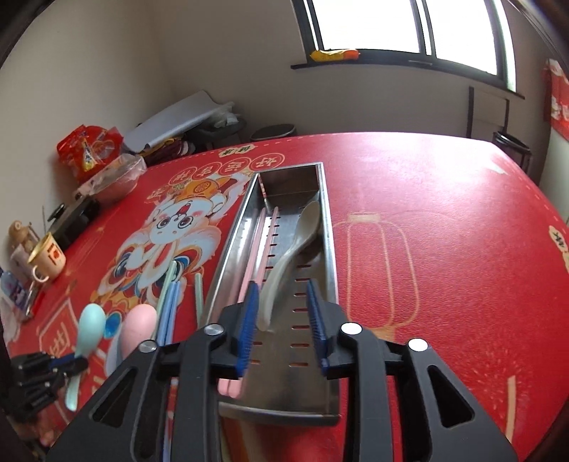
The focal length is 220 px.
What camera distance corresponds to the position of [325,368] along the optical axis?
6.0 cm

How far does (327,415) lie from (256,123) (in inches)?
52.01

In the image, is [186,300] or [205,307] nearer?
[205,307]

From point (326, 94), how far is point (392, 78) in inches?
14.98

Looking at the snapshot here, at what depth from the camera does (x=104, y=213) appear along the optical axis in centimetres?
47.3

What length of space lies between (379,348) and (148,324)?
20.2 cm

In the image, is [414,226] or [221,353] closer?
[221,353]

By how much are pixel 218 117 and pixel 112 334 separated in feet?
3.44

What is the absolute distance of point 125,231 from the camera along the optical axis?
1.165ft

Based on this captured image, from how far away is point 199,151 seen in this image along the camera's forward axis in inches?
39.30

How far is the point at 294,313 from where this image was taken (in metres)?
0.18

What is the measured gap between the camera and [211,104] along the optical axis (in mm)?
1070

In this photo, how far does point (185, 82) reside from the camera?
102.3cm

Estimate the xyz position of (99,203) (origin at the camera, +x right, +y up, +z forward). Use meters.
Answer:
(-0.554, 0.101, 0.502)

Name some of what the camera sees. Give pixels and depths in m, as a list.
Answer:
- steel utensil tray (329, 249): 0.167 m
- red printed tablecloth (445, 220): 0.210 m
- cream spoon (295, 249): 0.203 m

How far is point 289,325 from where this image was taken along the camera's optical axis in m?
0.17

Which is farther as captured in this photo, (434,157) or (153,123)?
(153,123)

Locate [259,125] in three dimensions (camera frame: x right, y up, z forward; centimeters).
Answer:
(-12.3, 64.8, 116.6)
